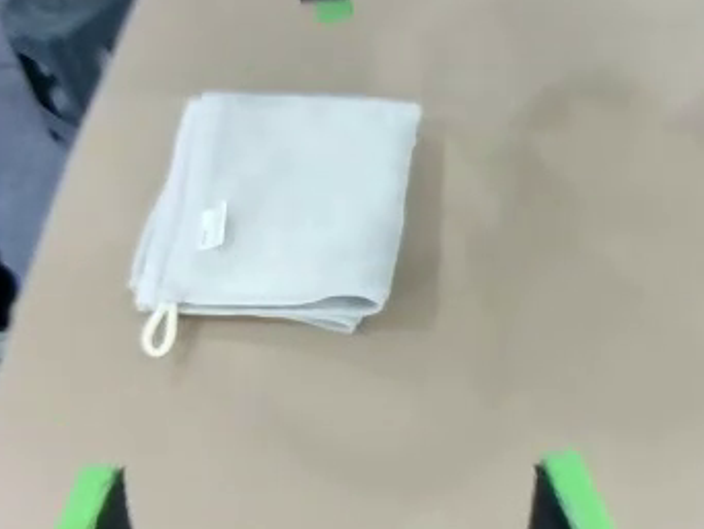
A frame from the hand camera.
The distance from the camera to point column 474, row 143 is 21.4 inches.
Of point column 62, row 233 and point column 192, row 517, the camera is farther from point column 62, row 233.
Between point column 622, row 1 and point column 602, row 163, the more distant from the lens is point column 622, row 1.
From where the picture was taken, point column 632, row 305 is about 18.5 inches away.
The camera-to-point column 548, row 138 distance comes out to 21.2 inches.
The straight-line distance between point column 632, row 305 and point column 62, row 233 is 16.4 inches.
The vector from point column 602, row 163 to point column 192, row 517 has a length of 14.7 inches.
